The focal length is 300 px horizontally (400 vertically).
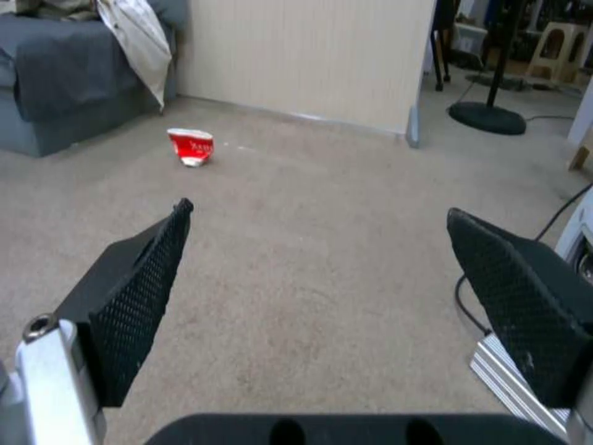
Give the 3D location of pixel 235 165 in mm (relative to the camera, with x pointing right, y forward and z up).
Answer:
(-209, 1010, 151)

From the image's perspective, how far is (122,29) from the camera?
1101mm

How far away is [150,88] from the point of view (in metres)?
1.24

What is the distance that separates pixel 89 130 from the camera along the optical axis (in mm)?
1081

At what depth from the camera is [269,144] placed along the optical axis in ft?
3.82

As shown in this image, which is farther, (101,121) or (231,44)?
(231,44)

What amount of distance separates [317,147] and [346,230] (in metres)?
0.47

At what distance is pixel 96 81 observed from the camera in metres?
1.03

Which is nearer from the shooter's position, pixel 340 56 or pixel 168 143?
pixel 168 143

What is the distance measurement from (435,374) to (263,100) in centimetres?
123.1

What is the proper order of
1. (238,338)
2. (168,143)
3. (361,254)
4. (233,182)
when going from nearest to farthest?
(238,338), (361,254), (233,182), (168,143)

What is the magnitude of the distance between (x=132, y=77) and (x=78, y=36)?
0.705 feet

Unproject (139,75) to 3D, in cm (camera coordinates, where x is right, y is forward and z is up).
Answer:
(-62.7, 118.8, 44.7)

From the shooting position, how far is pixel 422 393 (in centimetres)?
46.2

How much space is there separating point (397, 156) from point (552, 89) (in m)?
2.34

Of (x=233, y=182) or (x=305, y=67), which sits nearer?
(x=233, y=182)

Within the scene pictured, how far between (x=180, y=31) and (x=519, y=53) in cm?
369.9

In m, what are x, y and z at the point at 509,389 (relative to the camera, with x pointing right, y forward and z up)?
(0.325, 0.460, -0.187)

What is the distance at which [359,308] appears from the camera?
0.58m

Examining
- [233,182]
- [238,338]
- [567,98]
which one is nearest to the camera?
[238,338]

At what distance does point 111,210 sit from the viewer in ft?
2.52

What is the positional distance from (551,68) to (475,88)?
4.030 ft

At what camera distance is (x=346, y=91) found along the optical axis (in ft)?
4.46
